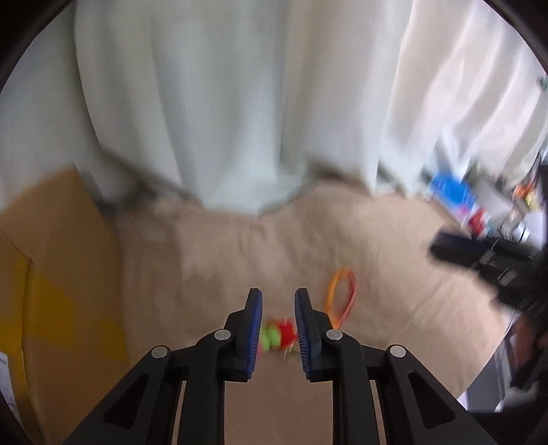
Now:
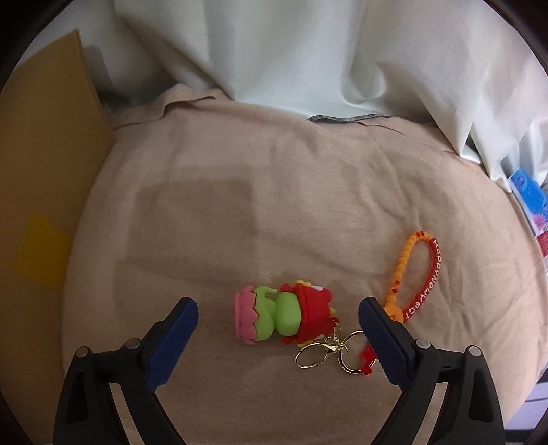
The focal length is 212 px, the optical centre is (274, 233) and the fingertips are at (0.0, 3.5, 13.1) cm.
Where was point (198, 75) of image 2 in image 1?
[173, 191]
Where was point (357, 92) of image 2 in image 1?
[287, 169]
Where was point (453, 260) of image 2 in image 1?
[369, 281]
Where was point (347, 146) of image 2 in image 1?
[285, 226]
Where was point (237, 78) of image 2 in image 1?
[202, 191]
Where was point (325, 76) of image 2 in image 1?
[262, 167]
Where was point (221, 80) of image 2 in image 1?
[192, 193]
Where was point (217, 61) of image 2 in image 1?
[186, 181]
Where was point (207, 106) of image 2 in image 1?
[186, 217]
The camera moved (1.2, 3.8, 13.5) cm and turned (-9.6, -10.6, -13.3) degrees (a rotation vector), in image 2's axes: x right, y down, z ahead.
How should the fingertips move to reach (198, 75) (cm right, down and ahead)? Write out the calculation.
Same point in image 1: (173, 191)
Lens distortion: too large to triangulate
Depth by eye ≈ 18.4 cm
Right of the camera ≈ -8.9 cm
Down from the camera ≈ -18.5 cm
Offset = (right, down, depth) - fingertips = (-8.9, -18.5, 18.4) - (0.0, 3.5, 13.1) = (-8.9, -22.0, 5.3) cm
Would closing now pinch that exact spot? no
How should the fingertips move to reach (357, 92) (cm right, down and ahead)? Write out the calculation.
Same point in image 1: (287, 169)
Lens distortion: too large to triangulate
Depth by eye ≈ 21.7 cm
Right of the camera ≈ 10.8 cm
Down from the camera ≈ -18.4 cm
Offset = (right, down, depth) - fingertips = (10.8, -18.4, 21.7) - (0.0, 3.5, 13.1) = (10.8, -21.9, 8.6) cm
Would closing now pinch that exact spot? no
